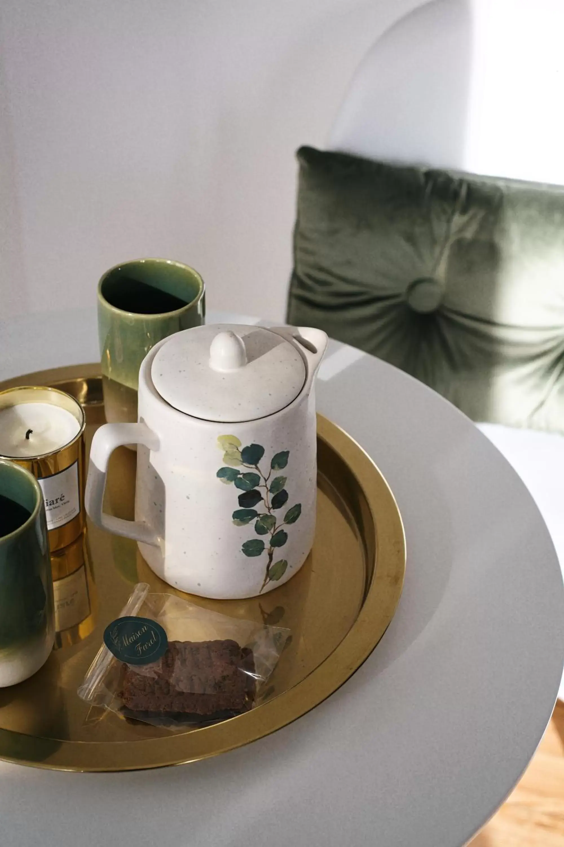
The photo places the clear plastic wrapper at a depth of 78.1 cm.
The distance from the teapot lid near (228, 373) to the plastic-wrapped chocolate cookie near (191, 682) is 18.5 cm.
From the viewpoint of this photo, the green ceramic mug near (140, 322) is 85.6 cm away.
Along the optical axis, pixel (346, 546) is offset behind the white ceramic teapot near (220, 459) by 14.0 cm.
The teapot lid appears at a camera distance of 76.7 cm.
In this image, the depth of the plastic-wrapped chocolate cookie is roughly 77.3 cm.
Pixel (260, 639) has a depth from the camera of 81.0 cm.
